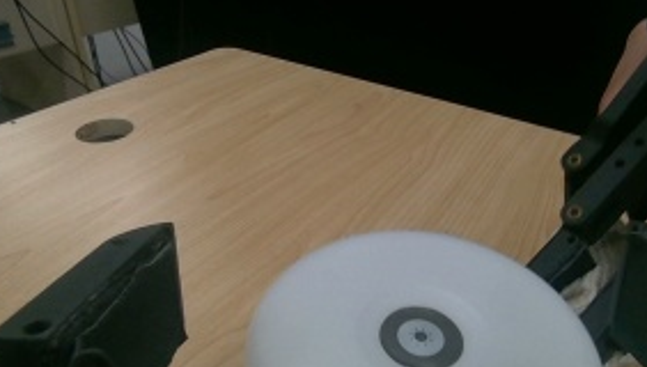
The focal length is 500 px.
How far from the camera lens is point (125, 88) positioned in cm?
54.6

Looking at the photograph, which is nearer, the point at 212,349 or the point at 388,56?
the point at 212,349

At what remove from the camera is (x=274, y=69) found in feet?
1.97

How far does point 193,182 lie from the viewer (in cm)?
39.0

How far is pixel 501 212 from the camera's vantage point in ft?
1.19

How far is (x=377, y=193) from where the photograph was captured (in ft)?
1.25

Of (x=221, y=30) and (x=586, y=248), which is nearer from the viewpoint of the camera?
(x=586, y=248)

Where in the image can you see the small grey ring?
(421, 338)

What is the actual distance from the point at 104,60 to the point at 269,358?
1.89 meters

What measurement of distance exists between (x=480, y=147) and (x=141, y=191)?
0.29 m

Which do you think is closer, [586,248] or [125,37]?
[586,248]

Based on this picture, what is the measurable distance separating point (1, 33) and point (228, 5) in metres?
0.75

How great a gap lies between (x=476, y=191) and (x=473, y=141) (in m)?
0.08

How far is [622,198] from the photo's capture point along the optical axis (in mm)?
173

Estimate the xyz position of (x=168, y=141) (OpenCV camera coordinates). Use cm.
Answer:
(-13.6, -3.7, 44.8)

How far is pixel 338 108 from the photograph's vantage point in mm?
511

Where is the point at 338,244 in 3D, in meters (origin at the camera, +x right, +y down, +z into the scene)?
(0.004, 0.018, 0.142)

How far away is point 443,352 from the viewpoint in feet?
0.36
